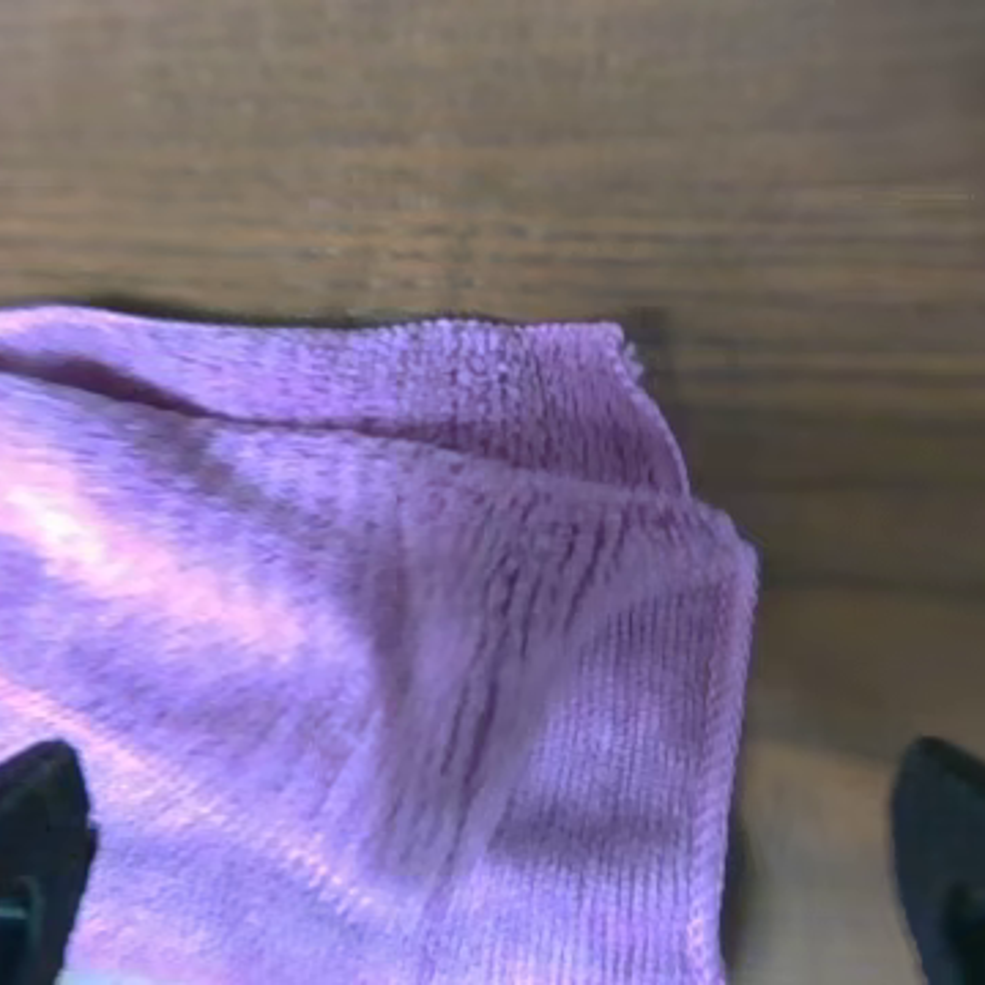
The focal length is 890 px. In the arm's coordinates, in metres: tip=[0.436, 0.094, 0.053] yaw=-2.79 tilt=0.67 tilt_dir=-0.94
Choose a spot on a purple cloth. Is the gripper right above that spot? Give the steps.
Purple cloth: at (324, 565)
Going straight down, the gripper lands at: (545, 767)
Error right in the picture ≈ -0.037 m
Error up in the picture ≈ 0.033 m
Picture right, in the arm's axes = (cos(yaw), sin(yaw)) = (cos(-2.79), sin(-2.79)) = (-0.939, -0.344)
Picture up, in the arm's axes = (-sin(yaw), cos(yaw)) = (0.344, -0.939)
Move = error right * picture right + error up * picture up = -0.037 * (-0.939, -0.344) + 0.033 * (0.344, -0.939) = (0.046, -0.018) m
Target = tip + move = (0.436, 0.094) + (0.046, -0.018) = (0.482, 0.076) m
Distance to move = sqrt(0.046^2 + (-0.018)^2) = 0.049 m
Lined up (within 0.02 m)? 0.049 >= 0.02, so no
